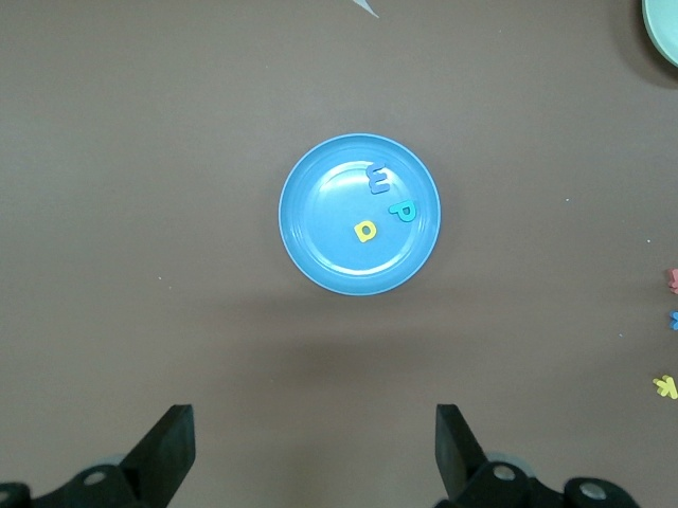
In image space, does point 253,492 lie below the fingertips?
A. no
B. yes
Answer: B
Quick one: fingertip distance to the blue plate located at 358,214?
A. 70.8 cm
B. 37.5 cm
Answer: B
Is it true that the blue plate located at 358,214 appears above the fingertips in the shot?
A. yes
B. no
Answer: A
